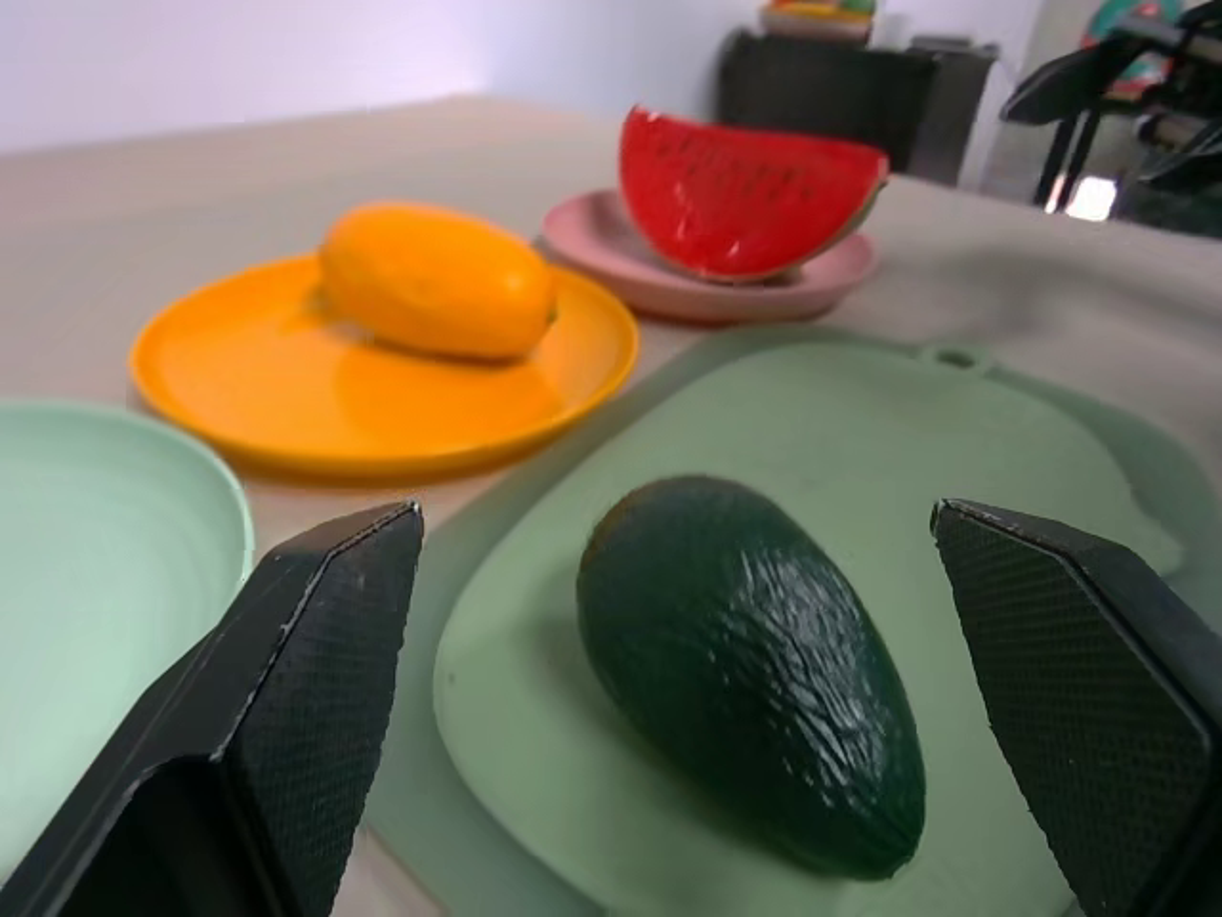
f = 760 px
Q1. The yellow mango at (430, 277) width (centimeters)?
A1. 6.0 cm

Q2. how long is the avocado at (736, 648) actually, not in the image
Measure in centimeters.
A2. 8.4 cm

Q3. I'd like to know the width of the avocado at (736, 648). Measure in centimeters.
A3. 4.8 cm

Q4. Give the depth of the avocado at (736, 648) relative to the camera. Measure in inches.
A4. 5.4 in

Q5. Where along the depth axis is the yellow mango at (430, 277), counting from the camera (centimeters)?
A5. 30.5 cm

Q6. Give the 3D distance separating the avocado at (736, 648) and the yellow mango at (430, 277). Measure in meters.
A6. 0.222 m

